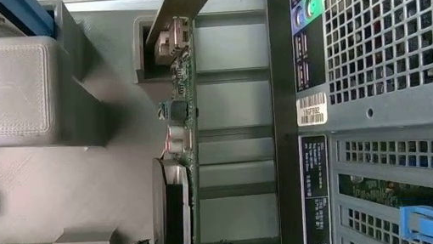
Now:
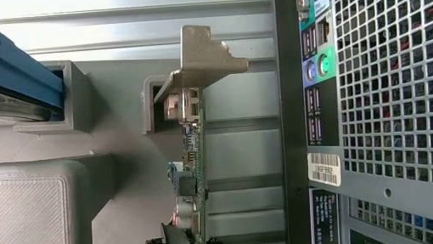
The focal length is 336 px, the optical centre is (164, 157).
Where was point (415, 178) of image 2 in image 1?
[395, 89]
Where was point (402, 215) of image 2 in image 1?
[388, 145]
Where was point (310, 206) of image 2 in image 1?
[299, 153]
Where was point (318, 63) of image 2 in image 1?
[306, 6]
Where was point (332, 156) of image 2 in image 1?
[319, 94]
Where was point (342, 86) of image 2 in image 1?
[328, 21]
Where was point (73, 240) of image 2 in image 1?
[53, 107]
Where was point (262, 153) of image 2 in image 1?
[252, 104]
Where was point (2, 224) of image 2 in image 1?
out of view
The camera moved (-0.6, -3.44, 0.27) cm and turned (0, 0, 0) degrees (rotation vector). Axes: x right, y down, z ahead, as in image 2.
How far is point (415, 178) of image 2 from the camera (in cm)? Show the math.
Same point in image 1: (395, 89)
Lens distortion: small
Without the rotation = (395, 89) rotated by (0, 0, 0) degrees = (395, 89)
Disparity in y = 89 - 178 = -89 px
Pixels from centre = 89 - 157 = -68 px
Depth = (focal length · move down - pixels from centre · move ahead) / disparity = (336 · (-3.44) - (-68) · 0.27) / (-89) = (-1155.84 - (-18.36)) / (-89) = -1137.48 / (-89) = 12.8 cm
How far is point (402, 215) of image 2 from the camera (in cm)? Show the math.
Same point in image 1: (388, 145)
Lens distortion: small
Without the rotation = (388, 145) rotated by (0, 0, 0) degrees = (388, 145)
Disparity in y = 145 - 215 = -70 px
Pixels from centre = 145 - 157 = -12 px
Depth = (focal length · move down - pixels from centre · move ahead) / disparity = (336 · (-3.44) - (-12) · 0.27) / (-70) = (-1155.84 - (-3.24)) / (-70) = -1152.6 / (-70) = 16.5 cm
